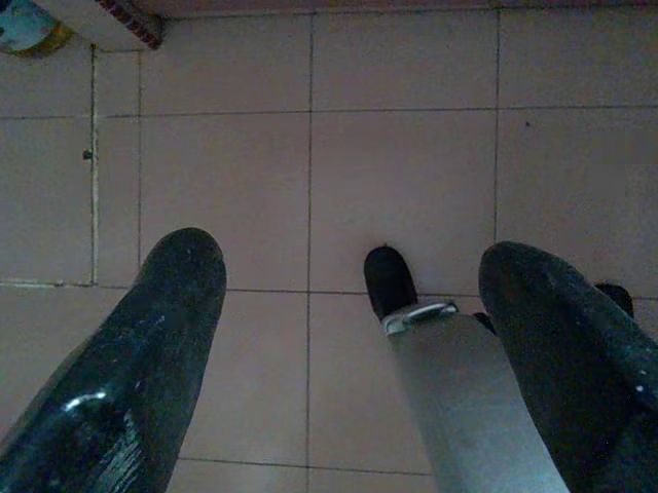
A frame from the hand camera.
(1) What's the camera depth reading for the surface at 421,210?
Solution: It's 64.8cm away.
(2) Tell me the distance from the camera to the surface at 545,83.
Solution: Around 62.7cm.
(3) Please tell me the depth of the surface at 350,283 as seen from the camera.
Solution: Somewhere near 66.2cm.
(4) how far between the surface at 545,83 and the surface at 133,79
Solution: Somewhere around 65.8cm.
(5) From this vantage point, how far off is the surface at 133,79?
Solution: I'd estimate 68.7cm.
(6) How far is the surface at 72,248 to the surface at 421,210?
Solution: approx 58.3cm
